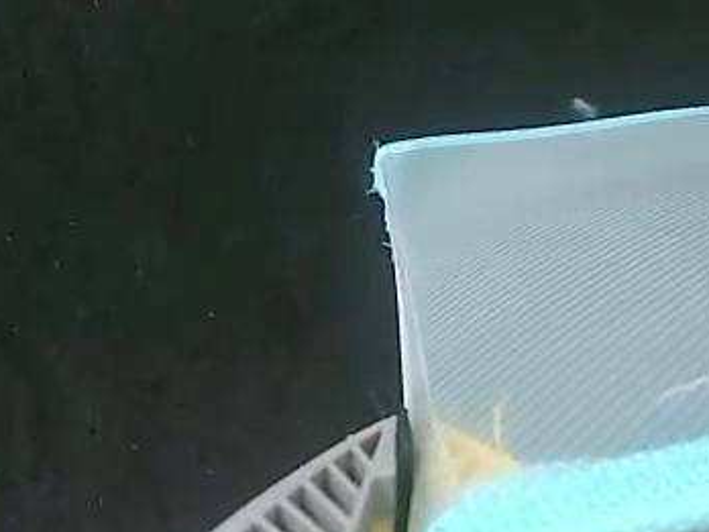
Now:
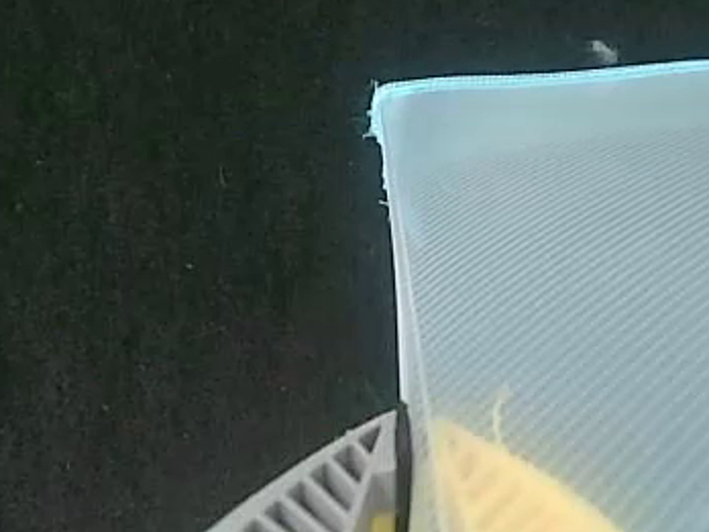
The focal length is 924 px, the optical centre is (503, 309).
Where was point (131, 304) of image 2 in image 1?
[158, 350]
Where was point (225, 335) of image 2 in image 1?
[244, 376]
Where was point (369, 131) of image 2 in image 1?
[372, 187]
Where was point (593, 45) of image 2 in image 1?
[574, 102]
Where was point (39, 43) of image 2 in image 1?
[73, 117]
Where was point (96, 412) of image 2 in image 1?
[127, 452]
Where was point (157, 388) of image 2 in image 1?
[183, 427]
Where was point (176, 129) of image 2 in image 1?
[197, 189]
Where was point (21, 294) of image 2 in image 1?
[57, 344]
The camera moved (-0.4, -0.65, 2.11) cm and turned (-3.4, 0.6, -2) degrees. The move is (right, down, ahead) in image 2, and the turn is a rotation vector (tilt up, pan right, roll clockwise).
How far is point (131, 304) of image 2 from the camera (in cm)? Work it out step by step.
Match in image 1: (158, 350)
Lens distortion: small
Corrected for the turn = (158, 350) rotated by (3.4, -0.6, 2) degrees = (147, 283)
Parallax in y = 283 − 304 = -21 px
Pixels from centre = 283 − 309 = -26 px
Depth = (focal length × move down − pixels from centre × move ahead) / parallax = (924 × (-0.65) − (-26) × 2.11) / (-21) = (-600.6 − (-54.86)) / (-21) = -545.74 / (-21) = 26.0 cm
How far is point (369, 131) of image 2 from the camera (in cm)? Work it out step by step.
Match in image 1: (372, 187)
Lens distortion: small
Corrected for the turn = (372, 187) rotated by (3.4, -0.6, 2) degrees = (366, 126)
Parallax in y = 126 − 131 = -5 px, too small to triangulate
Estimated depth ≈ 24.5 cm
